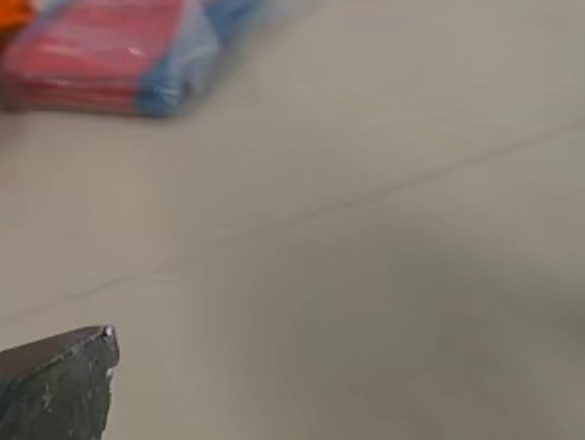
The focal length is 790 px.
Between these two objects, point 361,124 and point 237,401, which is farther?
point 361,124

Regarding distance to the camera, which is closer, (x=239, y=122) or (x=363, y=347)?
(x=363, y=347)

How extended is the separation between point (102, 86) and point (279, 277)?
171 mm

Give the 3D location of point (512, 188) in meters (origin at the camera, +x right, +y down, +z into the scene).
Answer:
(0.096, -0.014, 0.337)

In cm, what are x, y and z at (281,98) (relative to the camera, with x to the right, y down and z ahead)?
(-0.5, -6.4, 42.8)

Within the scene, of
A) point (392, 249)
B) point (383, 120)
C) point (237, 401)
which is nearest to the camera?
point (237, 401)

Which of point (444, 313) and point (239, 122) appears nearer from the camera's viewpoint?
point (444, 313)

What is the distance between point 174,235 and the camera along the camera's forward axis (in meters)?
0.341

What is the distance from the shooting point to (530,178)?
341 millimetres

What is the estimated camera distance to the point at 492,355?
0.861 ft

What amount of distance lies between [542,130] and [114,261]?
20.5 centimetres

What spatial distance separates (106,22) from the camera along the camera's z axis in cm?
45.2

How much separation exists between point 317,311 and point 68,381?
210 mm

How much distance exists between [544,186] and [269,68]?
0.611 ft

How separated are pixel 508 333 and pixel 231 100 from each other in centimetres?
22.2

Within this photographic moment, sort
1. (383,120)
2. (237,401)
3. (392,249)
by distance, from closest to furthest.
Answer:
(237,401) < (392,249) < (383,120)

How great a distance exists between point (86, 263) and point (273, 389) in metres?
0.112

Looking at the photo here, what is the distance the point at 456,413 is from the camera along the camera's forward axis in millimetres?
245

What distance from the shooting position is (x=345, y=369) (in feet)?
0.874

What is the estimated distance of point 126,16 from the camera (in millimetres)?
454

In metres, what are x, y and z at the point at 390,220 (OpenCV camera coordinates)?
(0.042, 0.000, 0.331)

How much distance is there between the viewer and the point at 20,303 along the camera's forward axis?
0.317m

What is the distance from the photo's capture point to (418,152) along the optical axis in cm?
37.0
